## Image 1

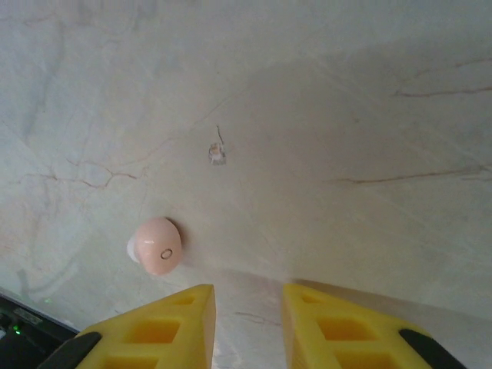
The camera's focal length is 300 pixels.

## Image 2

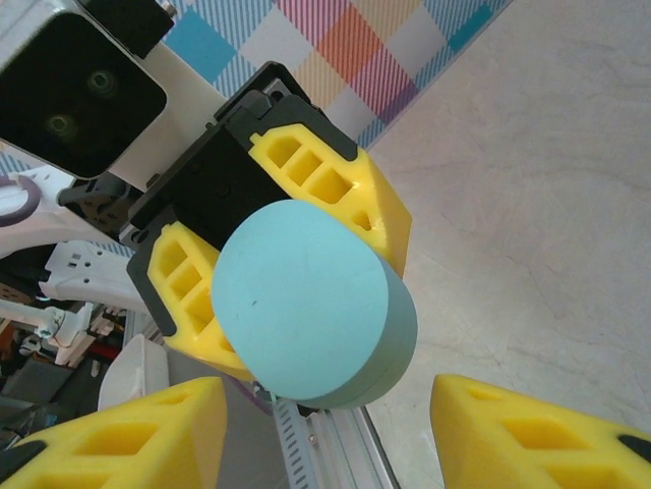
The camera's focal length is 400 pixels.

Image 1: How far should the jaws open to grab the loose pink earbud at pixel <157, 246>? 18 millimeters
